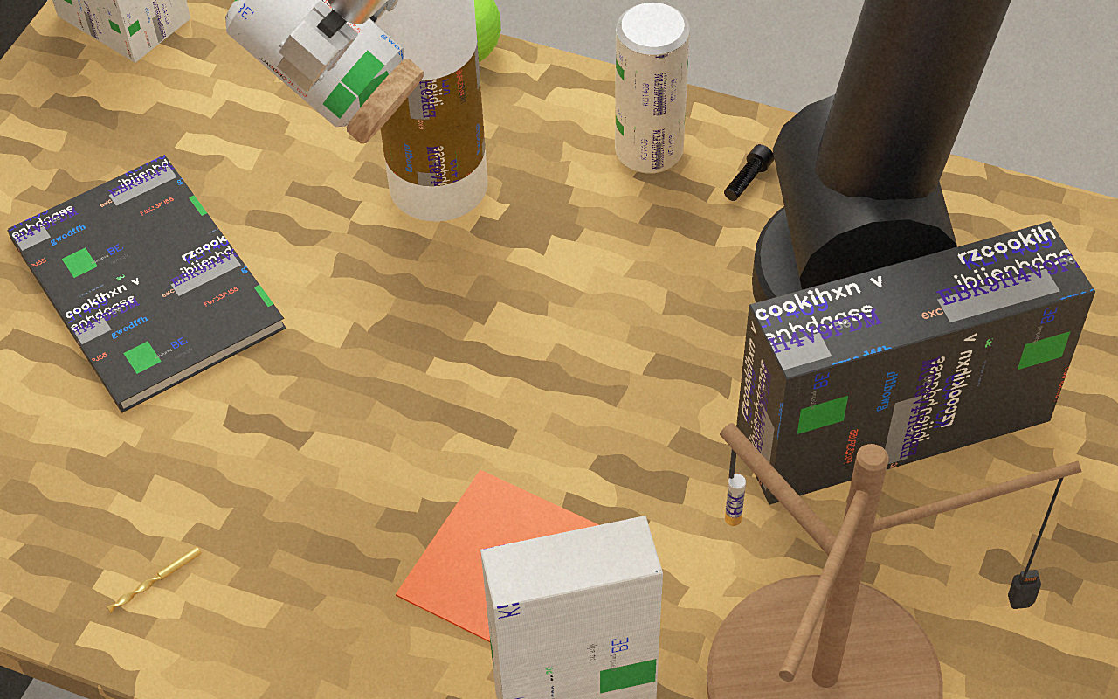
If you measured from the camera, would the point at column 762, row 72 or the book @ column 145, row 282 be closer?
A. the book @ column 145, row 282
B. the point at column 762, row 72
A. the book @ column 145, row 282
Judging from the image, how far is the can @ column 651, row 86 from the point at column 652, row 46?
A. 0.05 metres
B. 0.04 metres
B. 0.04 metres
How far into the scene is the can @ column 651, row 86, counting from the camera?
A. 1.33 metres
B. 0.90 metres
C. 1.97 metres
A. 1.33 metres
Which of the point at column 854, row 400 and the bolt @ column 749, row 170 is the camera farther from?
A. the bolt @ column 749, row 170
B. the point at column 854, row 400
A. the bolt @ column 749, row 170
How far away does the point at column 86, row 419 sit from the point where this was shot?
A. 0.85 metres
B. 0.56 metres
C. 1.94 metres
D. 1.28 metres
D. 1.28 metres
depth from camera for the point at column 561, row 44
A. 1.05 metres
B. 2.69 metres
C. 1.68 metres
B. 2.69 metres
